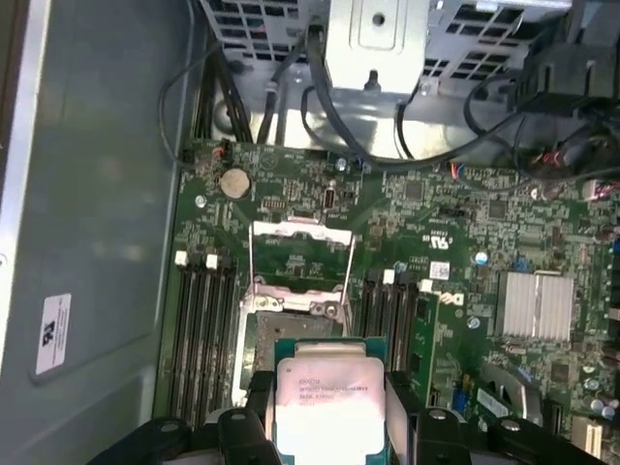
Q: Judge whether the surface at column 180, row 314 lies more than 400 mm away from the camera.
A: no
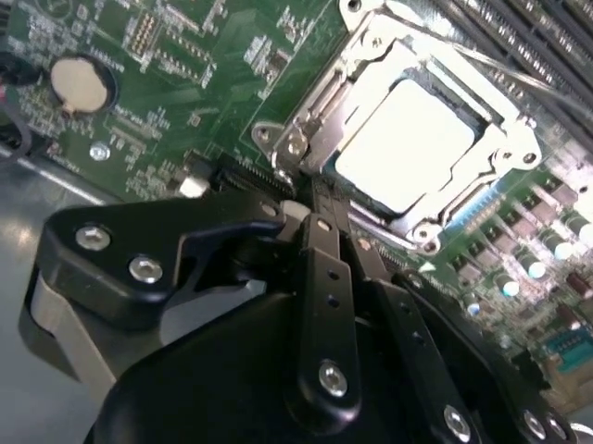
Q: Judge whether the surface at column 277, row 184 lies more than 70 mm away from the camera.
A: yes
